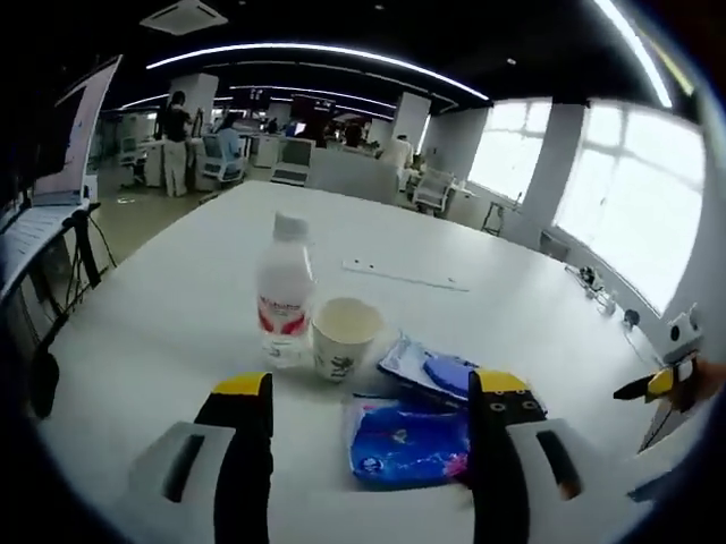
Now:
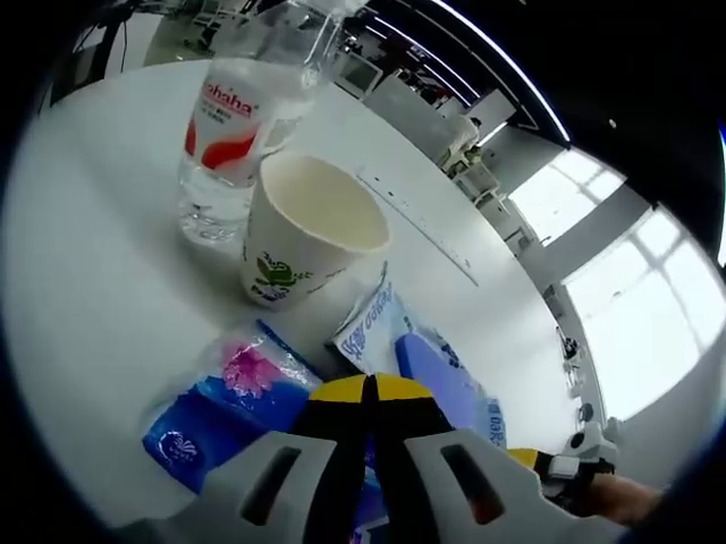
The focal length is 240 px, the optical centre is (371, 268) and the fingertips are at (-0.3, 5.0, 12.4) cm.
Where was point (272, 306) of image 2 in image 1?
[345, 378]
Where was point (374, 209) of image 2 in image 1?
[370, 309]
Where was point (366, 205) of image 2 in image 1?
[365, 309]
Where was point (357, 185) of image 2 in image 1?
[355, 300]
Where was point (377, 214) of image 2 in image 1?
[373, 310]
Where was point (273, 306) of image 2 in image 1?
[345, 377]
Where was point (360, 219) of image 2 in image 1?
[366, 319]
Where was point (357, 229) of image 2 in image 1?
[368, 324]
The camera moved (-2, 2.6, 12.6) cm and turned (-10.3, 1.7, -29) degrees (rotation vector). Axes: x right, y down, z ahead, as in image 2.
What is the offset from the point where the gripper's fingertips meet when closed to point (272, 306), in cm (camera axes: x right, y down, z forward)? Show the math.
Same point in image 1: (345, 378)
Lens distortion: too large to triangulate
Depth ≈ 14.0 cm
Right of the camera ≈ -6.2 cm
Down from the camera ≈ 2.4 cm
From the fingertips = (right, down, depth) - fingertips = (-6.2, 2.4, 14.0) - (-0.3, 5.0, 12.4) = (-5.9, -2.6, 1.6) cm
If I closed now, would that point be between the fingertips? no
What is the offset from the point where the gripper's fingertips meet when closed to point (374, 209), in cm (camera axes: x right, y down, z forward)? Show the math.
Same point in image 1: (370, 309)
Lens distortion: small
With the camera's turn undone = (370, 309) rotated by (10.3, -1.7, 29) degrees = (354, 260)
Shift in y = 260 - 209 = 51 px
Pixels from centre = 260 - 268 = -8 px
Depth = (focal length × move down - pixels from centre × move ahead) / shift = (240 × 2.6 - (-8) × 12.6) / 51 = (624 - (-100.8)) / 51 = 724.8 / 51 = 14.2 cm
Right of the camera = (x - centre x) × depth / focal length = (374 - 371) × 14.2 / 240 = 0.2 cm
Down from the camera = (y - centre y) × depth / focal length = (209 - 268) × 14.2 / 240 = -3.5 cm
From the fingertips = (right, down, depth) - fingertips = (0.2, -3.5, 14.2) - (-0.3, 5.0, 12.4) = (0.5, -8.5, 1.8) cm
If I closed now, would that point be between the fingertips? no
